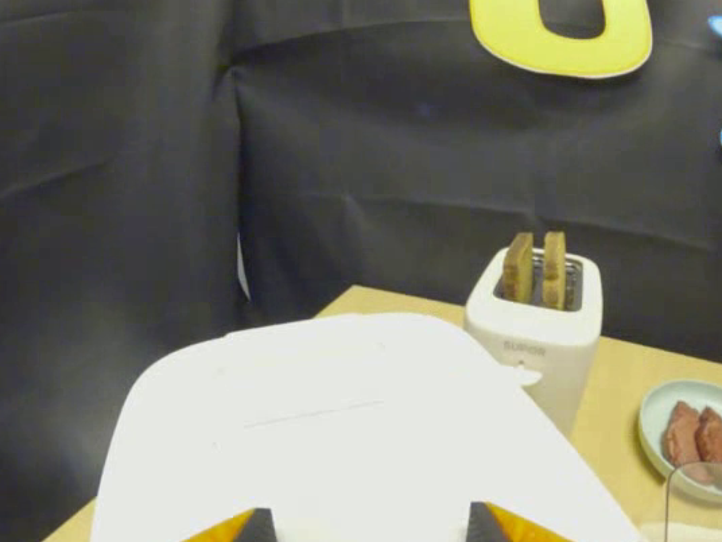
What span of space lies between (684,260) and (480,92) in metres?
0.452

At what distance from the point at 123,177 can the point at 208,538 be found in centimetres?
80.2

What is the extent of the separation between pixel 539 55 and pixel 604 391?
59.2 centimetres

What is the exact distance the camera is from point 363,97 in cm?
74.2

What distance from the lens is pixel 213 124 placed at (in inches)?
33.46

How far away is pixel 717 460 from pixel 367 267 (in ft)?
2.406

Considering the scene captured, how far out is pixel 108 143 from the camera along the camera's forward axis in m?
0.683

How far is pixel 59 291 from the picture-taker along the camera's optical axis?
0.657 m

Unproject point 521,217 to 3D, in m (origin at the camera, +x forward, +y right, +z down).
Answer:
(0.686, 0.268, -0.109)

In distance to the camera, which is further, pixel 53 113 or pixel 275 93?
pixel 275 93

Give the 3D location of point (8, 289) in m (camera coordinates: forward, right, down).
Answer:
(0.575, -0.620, 0.002)

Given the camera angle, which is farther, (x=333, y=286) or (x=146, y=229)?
(x=333, y=286)

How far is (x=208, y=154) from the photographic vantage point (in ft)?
2.820

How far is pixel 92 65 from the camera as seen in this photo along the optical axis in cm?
61.0

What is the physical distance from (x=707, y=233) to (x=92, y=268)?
1067mm

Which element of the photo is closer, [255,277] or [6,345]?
[6,345]

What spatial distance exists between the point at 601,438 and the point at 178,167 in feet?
2.973

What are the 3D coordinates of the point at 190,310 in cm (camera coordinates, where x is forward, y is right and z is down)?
(90.0, -37.9, 9.0)

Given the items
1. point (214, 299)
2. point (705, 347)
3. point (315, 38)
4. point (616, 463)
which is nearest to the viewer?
point (616, 463)

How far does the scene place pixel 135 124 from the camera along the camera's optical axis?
28.26 inches

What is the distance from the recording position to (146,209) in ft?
2.551

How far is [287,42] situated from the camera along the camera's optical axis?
76.2 cm

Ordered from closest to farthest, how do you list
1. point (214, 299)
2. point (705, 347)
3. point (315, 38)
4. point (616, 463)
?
point (616, 463)
point (705, 347)
point (315, 38)
point (214, 299)
